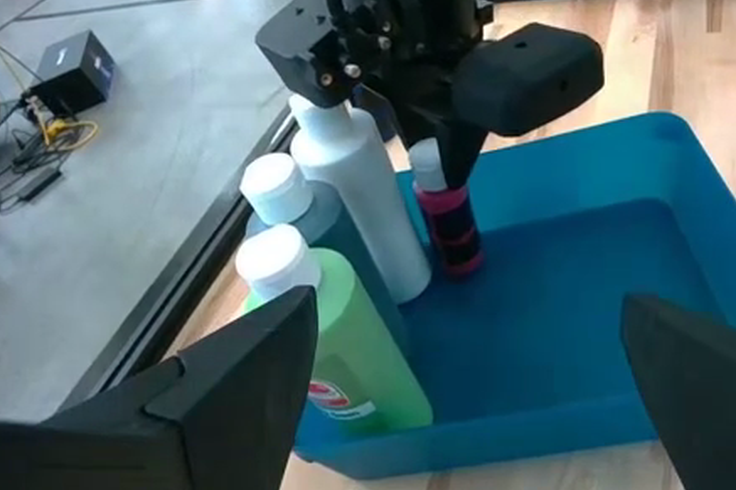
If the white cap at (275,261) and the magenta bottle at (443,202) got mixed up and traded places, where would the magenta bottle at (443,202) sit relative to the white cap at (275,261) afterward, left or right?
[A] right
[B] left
B

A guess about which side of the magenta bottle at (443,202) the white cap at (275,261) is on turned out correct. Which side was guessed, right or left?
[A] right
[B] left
B

